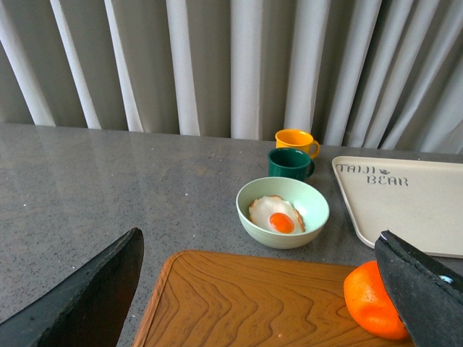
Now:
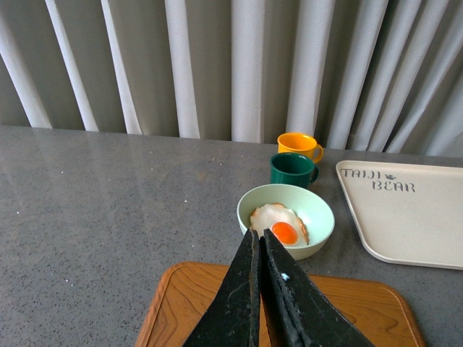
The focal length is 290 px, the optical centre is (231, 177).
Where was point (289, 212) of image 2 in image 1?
[286, 203]
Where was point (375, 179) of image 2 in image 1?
[370, 174]
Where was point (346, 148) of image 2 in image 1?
[343, 145]
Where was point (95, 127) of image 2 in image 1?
[97, 125]
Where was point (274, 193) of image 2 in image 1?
[272, 185]
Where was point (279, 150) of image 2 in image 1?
[277, 146]
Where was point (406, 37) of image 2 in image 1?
[399, 36]
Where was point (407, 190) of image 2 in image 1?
[401, 184]
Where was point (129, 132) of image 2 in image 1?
[131, 130]
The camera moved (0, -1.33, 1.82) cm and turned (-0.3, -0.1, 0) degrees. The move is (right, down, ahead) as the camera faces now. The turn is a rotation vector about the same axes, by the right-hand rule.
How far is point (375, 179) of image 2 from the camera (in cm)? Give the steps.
Same point in image 1: (370, 174)
Lens distortion: small
Without the rotation = (370, 174) rotated by (0.3, 0.1, 0) degrees = (371, 172)
Parallax in y = 172 − 179 = -7 px, too small to triangulate
Depth by eye ≈ 56.9 cm
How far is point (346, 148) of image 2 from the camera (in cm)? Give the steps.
Same point in image 1: (343, 145)
Lens distortion: small
Without the rotation = (343, 145) rotated by (0.3, 0.1, 0) degrees = (344, 143)
Parallax in y = 143 − 148 = -5 px, too small to triangulate
Depth by eye ≈ 69.3 cm
